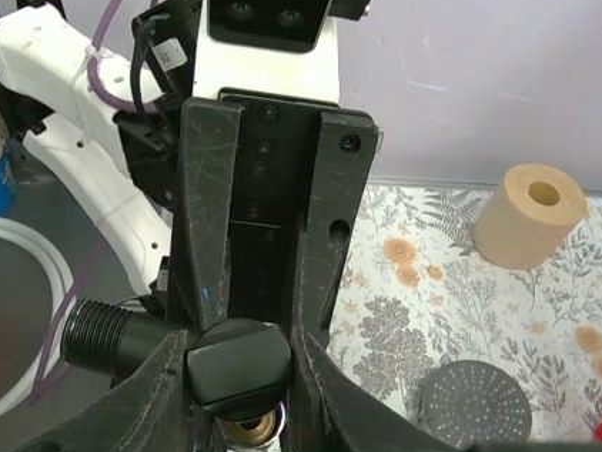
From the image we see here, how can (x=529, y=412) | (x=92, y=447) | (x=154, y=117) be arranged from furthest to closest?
(x=529, y=412) > (x=154, y=117) > (x=92, y=447)

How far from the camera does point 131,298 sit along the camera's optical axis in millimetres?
662

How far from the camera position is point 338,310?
0.73m

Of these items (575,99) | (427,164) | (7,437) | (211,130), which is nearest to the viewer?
(211,130)

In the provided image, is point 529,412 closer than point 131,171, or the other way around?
point 131,171

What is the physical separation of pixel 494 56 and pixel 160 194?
0.55 meters

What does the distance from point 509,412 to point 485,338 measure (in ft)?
0.38

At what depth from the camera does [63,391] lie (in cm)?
61.3

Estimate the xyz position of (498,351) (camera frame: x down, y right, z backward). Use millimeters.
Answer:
(159, 247, -719)

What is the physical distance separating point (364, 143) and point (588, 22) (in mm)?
637

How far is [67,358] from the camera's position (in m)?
0.15

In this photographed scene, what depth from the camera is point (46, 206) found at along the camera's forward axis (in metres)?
0.77

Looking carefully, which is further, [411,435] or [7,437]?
[7,437]

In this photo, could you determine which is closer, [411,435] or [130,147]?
[411,435]

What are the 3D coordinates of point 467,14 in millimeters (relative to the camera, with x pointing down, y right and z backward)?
(-250, 196, -707)

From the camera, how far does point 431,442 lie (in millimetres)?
76

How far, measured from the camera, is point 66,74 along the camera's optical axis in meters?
0.41

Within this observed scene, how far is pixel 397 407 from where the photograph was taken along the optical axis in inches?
25.84

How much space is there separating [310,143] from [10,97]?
374 mm

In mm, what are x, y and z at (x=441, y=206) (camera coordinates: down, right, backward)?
(-28, 205, -856)

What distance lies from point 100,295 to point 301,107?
0.56m

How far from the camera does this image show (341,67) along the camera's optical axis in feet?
2.49

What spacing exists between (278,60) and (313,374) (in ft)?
0.50
